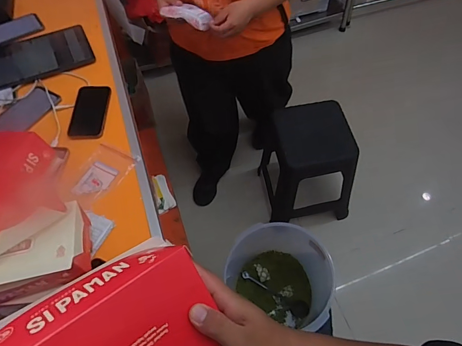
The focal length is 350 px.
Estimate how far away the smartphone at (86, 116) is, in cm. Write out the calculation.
Opposite edges: (95, 86), (83, 139)
Actual size parallel to the image plane ≈ 12.7 cm
Apparent size = √((95 - 83)² + (139 - 86)²) = 54 px
Depth = focal length × actual size / apparent size = 350 × 12.7 / 54 = 82.3 cm
